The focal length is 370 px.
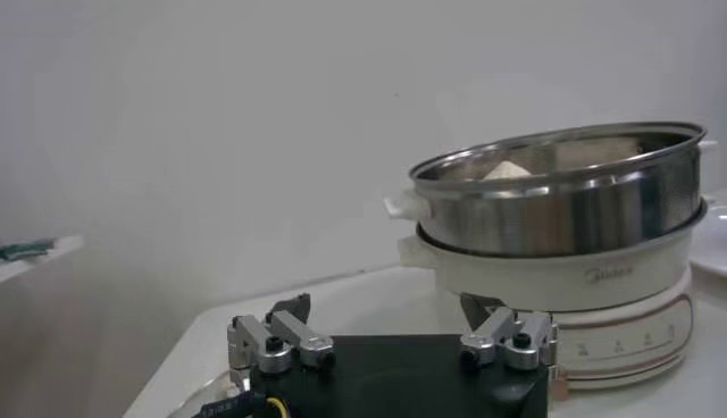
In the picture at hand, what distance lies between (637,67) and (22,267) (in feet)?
3.496

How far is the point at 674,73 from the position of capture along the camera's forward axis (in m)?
0.724

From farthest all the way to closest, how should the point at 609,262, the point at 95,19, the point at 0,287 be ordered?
1. the point at 0,287
2. the point at 95,19
3. the point at 609,262

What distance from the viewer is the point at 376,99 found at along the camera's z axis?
2.247 ft

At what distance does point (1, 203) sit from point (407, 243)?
740mm

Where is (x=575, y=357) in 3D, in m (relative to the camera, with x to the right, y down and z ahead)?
(0.187, 0.129, 0.331)

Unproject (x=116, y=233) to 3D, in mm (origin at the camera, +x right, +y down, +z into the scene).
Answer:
(-472, 39, 696)

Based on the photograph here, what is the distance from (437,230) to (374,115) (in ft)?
1.199

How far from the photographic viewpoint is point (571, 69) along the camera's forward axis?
0.705 meters

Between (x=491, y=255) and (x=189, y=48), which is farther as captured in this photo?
(x=189, y=48)

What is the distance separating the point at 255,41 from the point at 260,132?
0.506ft

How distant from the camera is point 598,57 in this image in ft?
2.307

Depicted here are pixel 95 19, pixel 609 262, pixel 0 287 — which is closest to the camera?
pixel 609 262

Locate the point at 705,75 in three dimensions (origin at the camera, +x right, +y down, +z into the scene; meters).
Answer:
(0.670, -0.271, 0.731)

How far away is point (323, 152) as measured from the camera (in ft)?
2.291

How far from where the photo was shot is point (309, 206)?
0.719m

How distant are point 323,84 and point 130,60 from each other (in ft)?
1.083

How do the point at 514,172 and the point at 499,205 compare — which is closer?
the point at 499,205

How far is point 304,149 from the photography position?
694 mm

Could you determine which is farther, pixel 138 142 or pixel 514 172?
pixel 138 142

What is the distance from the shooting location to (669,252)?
0.323 m

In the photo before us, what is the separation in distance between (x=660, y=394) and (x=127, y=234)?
2.673ft

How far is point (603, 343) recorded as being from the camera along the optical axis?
0.326m
